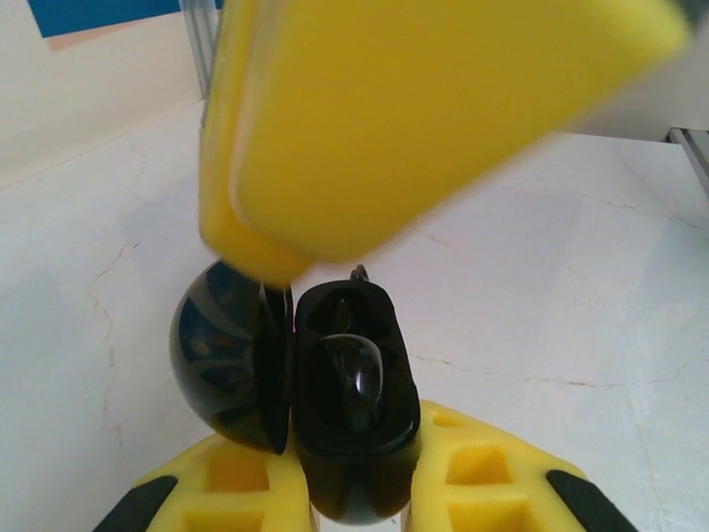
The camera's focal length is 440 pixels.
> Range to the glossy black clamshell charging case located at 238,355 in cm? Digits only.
6.4
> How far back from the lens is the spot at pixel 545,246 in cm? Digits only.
36.5
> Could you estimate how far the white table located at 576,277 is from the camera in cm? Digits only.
33.1
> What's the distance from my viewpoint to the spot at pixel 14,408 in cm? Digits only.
24.7
